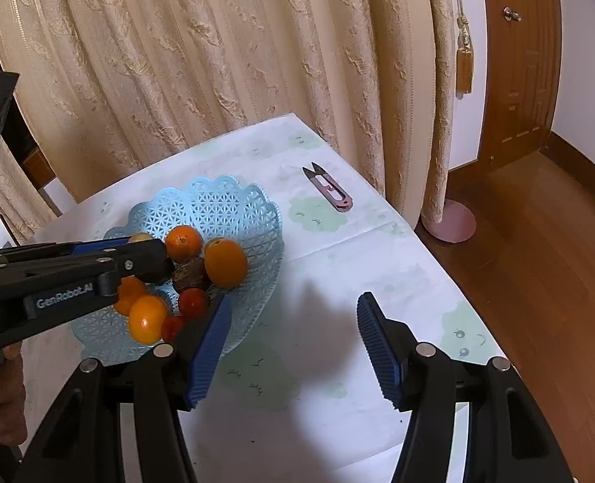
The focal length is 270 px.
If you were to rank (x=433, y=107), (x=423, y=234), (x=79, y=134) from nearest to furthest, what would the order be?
(x=79, y=134) → (x=433, y=107) → (x=423, y=234)

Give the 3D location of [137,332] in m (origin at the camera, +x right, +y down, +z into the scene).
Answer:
(-0.131, 0.076, 0.186)

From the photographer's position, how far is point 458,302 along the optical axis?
0.588 ft

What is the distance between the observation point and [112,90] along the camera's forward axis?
48.0 centimetres

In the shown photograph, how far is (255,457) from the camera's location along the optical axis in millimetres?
135

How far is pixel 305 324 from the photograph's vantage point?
19.7cm

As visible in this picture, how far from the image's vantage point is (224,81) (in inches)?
19.49

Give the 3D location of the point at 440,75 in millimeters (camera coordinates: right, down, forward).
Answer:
(416, -473, 588)

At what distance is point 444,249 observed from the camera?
1.046 metres

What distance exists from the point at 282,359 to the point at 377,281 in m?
0.096

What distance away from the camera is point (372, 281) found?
21.1 centimetres

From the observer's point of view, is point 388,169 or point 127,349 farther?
point 388,169

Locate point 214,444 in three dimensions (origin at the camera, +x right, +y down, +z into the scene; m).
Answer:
(-0.057, 0.144, 0.143)

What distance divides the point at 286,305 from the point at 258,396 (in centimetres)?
7.6

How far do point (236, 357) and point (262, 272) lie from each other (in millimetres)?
70

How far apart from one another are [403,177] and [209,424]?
0.883 meters

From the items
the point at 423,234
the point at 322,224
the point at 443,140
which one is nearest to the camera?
the point at 322,224

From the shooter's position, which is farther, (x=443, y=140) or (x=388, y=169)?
(x=388, y=169)

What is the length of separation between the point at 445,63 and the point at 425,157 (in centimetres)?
32.8

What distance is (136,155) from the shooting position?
594 mm

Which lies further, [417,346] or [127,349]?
[127,349]

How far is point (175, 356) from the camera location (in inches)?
2.84

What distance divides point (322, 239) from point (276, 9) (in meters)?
0.599
